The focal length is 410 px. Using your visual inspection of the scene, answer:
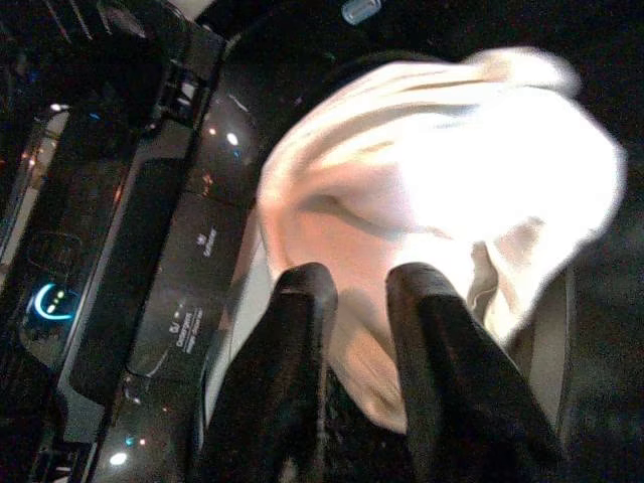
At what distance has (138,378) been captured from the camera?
0.364 m

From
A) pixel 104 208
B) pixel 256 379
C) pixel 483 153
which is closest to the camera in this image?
pixel 256 379

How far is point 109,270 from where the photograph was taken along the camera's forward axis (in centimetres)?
33.5

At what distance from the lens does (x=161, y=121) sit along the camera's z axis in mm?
343

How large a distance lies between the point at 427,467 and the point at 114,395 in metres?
0.363

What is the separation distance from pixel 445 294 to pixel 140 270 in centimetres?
33.0

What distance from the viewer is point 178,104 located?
1.151 feet

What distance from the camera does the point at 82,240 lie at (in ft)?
1.047

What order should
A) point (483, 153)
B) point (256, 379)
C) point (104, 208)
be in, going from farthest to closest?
1. point (104, 208)
2. point (483, 153)
3. point (256, 379)

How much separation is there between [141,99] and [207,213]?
0.114 meters

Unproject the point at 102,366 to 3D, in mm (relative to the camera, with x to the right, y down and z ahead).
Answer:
(-189, 104, 343)

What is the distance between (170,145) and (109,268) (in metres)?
0.116

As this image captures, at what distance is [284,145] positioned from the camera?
0.474 ft

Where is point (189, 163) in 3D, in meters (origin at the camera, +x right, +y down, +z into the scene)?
(-0.123, -0.073, 0.368)

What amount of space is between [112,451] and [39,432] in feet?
0.199

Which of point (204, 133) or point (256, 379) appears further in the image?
point (204, 133)

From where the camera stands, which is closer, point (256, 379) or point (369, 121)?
point (256, 379)

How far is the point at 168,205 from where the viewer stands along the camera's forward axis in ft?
1.181

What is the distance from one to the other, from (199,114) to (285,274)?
32.2cm

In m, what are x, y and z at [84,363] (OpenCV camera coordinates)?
(-0.199, 0.098, 0.333)

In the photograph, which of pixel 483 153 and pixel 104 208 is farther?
pixel 104 208

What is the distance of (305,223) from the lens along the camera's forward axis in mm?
143

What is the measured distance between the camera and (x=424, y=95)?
13.7 centimetres
